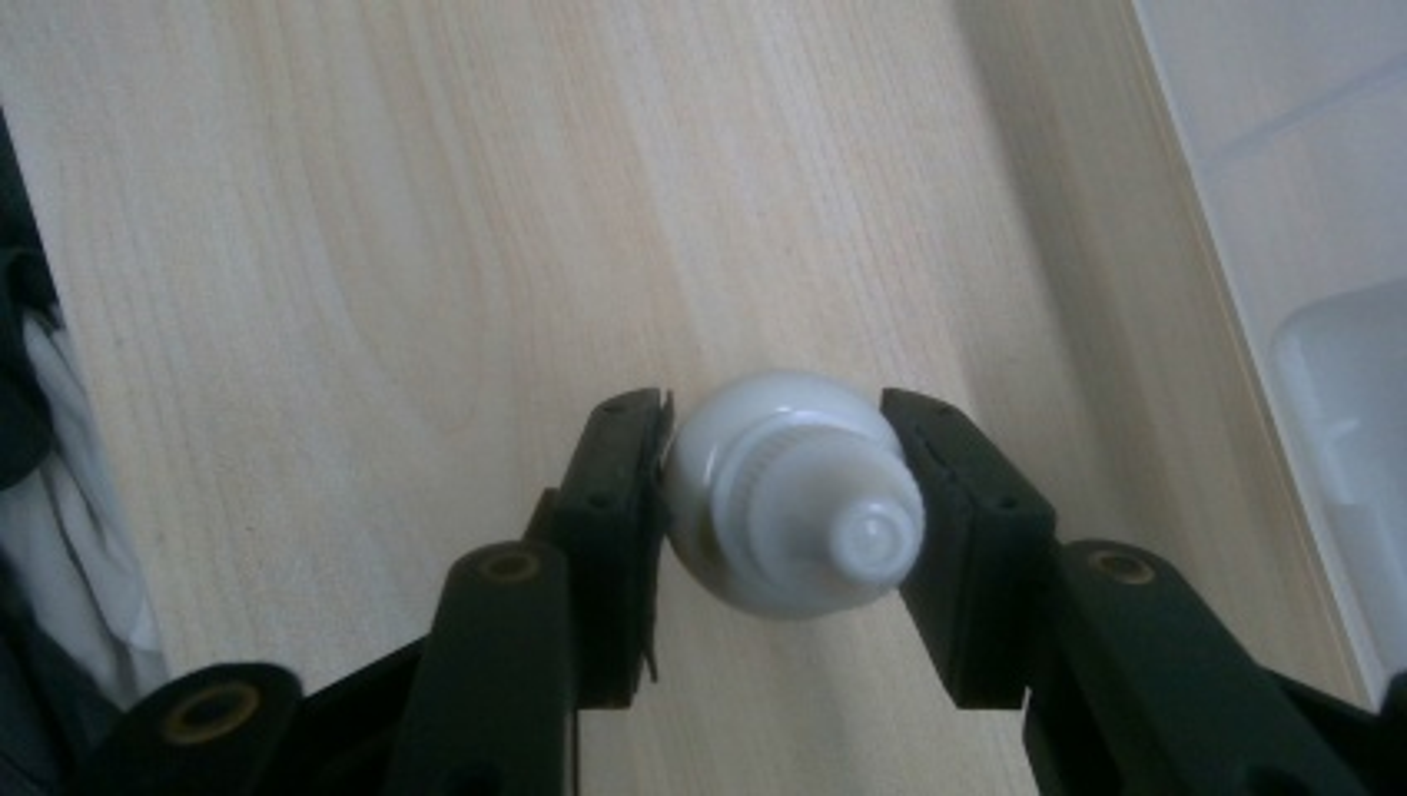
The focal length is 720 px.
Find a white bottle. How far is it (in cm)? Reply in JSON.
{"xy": [794, 495], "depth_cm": 7.7}
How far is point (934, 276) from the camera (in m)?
0.140
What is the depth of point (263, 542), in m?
0.131
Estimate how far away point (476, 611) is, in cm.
6.3
